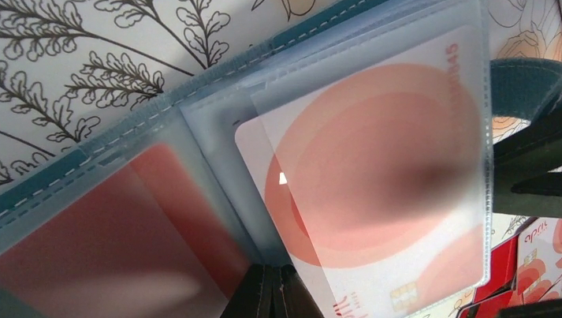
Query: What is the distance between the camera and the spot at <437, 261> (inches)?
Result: 3.9 inches
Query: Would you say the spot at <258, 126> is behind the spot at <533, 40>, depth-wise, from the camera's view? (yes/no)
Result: no
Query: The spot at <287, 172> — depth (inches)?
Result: 2.8 inches
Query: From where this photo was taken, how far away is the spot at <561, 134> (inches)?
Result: 3.2 inches
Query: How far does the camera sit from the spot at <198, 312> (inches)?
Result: 3.4 inches
